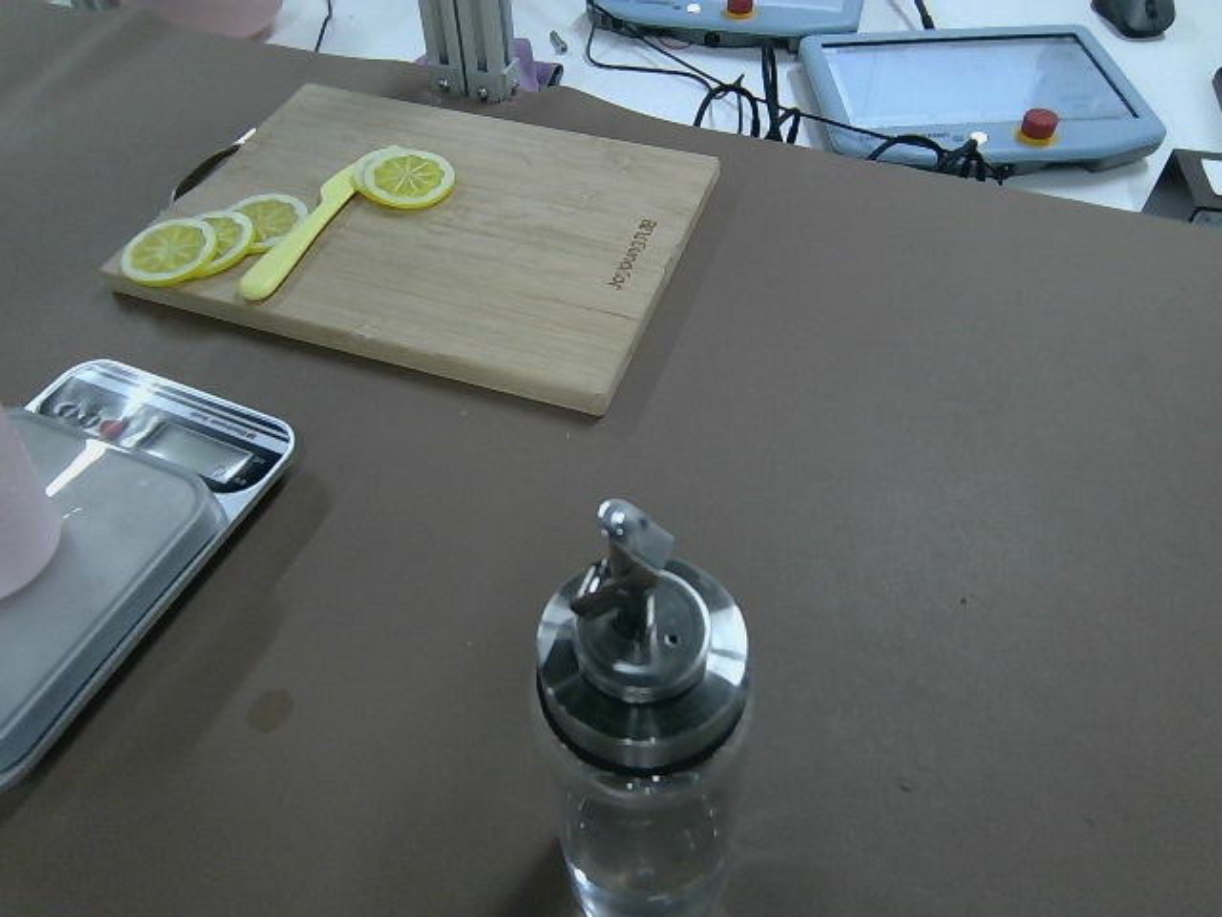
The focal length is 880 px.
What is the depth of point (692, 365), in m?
0.504
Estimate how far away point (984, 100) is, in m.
0.826
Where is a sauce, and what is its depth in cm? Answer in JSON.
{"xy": [638, 849], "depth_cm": 23.9}
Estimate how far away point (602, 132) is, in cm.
64.6
